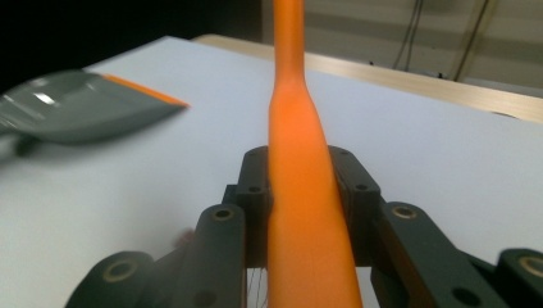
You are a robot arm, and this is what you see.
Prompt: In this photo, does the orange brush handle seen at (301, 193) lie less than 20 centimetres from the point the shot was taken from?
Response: Yep.

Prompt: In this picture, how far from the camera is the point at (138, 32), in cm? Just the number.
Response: 79.4

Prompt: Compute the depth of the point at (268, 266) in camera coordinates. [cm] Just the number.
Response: 7.2

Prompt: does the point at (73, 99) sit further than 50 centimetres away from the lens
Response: Nope.

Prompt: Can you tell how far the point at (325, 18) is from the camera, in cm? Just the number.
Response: 136.4

